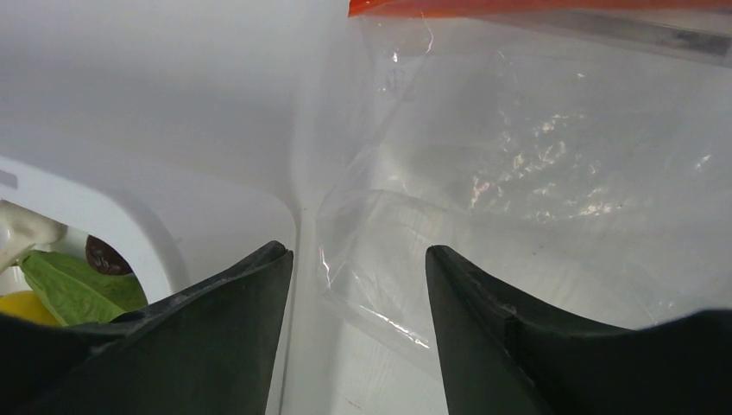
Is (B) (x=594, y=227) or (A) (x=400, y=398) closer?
(B) (x=594, y=227)

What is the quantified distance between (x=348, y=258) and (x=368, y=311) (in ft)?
0.145

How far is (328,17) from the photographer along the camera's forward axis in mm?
246

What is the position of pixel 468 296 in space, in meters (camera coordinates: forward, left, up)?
(0.096, -0.027, -0.024)

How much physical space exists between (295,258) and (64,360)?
253 mm

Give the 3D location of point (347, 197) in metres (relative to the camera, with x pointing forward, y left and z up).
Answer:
(0.269, 0.011, 0.006)

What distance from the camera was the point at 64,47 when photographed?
0.335 metres

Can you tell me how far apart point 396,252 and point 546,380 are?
208 mm

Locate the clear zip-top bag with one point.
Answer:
[518,173]

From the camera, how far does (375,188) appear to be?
10.24 inches

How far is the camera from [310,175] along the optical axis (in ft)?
0.903

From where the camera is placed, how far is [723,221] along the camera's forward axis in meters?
0.195

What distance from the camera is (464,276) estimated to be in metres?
0.106

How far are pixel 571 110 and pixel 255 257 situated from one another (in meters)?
0.189

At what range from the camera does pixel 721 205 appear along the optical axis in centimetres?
19.4

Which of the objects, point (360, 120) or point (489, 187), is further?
point (360, 120)

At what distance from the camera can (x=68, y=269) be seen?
14.18 inches

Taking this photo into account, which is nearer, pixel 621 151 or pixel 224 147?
pixel 621 151
